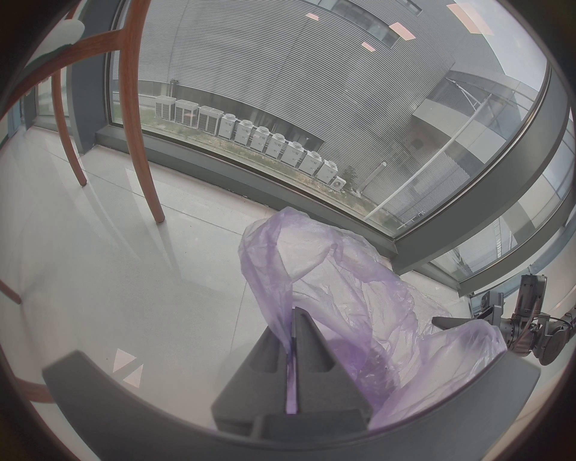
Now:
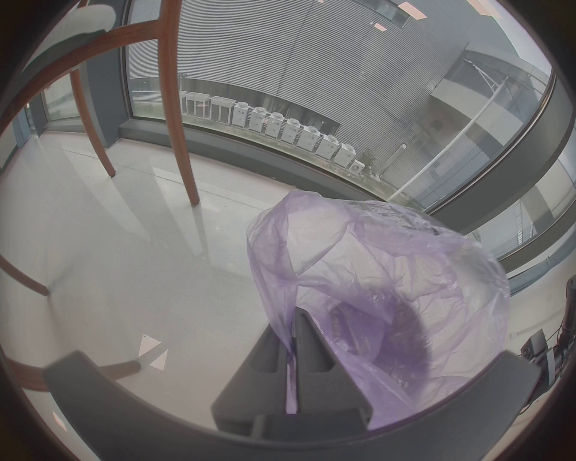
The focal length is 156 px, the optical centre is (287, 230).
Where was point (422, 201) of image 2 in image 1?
[401, 216]
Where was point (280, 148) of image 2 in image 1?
[260, 164]
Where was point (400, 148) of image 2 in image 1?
[381, 166]
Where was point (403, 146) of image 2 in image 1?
[384, 163]
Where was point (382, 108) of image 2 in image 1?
[365, 127]
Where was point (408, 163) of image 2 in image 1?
[389, 181]
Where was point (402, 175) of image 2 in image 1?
[383, 192]
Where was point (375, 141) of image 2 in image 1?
[357, 158]
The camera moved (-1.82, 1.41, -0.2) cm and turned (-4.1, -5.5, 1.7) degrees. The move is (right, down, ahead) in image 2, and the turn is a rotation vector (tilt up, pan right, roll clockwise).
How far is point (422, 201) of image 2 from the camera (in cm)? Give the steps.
In image 1: (401, 216)
Lens distortion: too large to triangulate
Depth ≈ 55.4 cm
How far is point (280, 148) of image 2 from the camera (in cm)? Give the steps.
In image 1: (260, 164)
Lens distortion: too large to triangulate
Depth ≈ 50.6 cm
